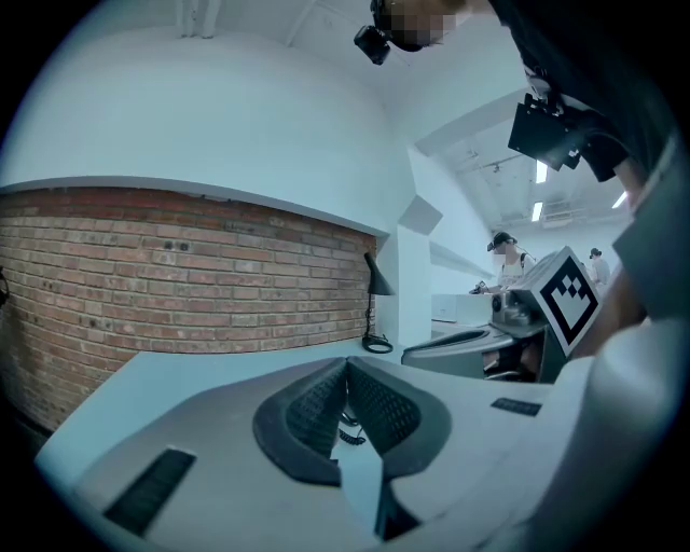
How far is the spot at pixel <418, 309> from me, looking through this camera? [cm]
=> 102.4cm.
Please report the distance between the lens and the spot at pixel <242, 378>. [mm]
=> 419mm.
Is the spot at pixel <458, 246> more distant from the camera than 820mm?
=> Yes.
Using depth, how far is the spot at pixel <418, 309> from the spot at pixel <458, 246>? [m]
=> 1.206m.
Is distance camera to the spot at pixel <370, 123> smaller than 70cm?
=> No.
